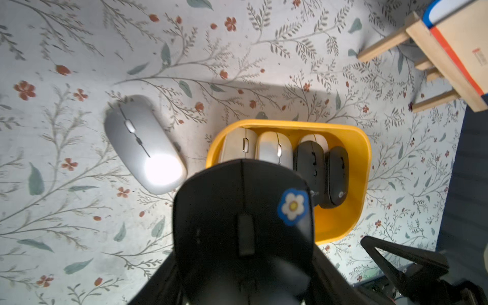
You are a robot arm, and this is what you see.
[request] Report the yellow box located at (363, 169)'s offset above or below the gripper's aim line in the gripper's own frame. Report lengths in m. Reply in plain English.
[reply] Go 0.050 meters down.
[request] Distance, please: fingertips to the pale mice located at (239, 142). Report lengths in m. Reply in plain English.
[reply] Approximately 0.136 meters.
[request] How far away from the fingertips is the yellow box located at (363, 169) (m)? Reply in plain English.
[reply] I'd put it at 0.244 meters.
